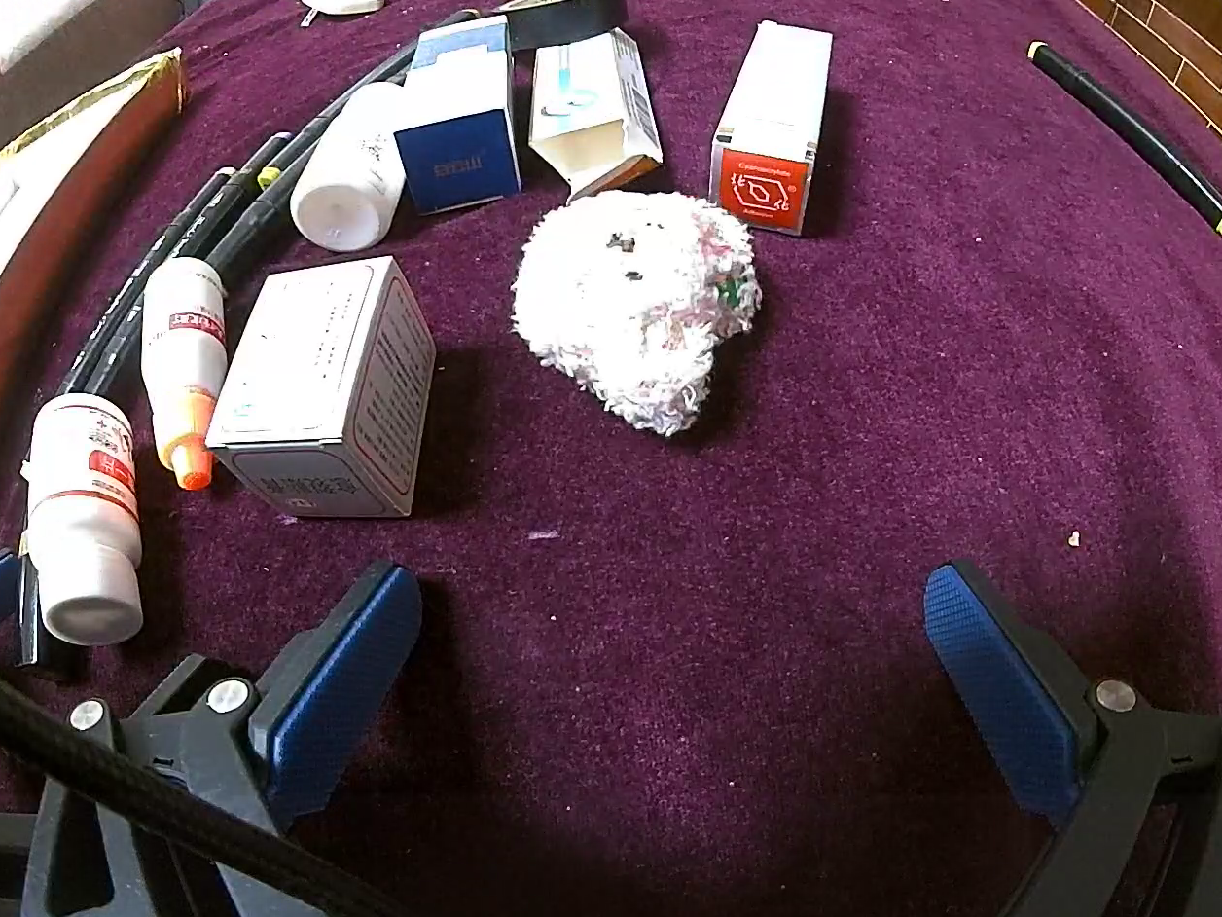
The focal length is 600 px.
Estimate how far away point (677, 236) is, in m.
0.13
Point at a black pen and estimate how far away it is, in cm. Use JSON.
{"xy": [1132, 133], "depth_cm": 20.6}
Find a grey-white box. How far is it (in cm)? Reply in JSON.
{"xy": [330, 391], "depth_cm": 9.7}
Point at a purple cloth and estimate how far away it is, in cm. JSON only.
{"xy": [894, 391], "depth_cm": 13.7}
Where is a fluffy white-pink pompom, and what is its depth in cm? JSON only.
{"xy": [636, 304], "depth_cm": 11.8}
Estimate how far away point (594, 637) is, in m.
0.11
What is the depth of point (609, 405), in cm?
12.2
